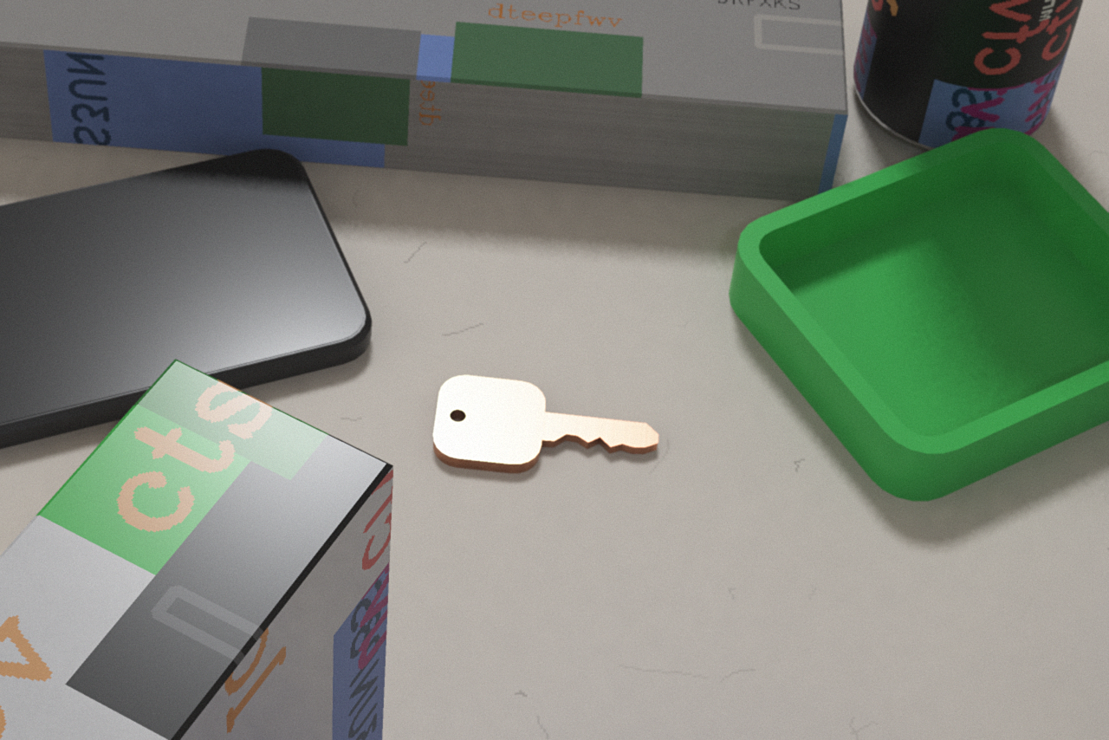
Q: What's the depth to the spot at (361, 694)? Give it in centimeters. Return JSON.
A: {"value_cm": 40.8}
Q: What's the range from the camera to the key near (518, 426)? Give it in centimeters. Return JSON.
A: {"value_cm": 58.5}
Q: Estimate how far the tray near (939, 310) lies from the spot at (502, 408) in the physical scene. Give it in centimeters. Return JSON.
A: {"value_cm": 11.4}
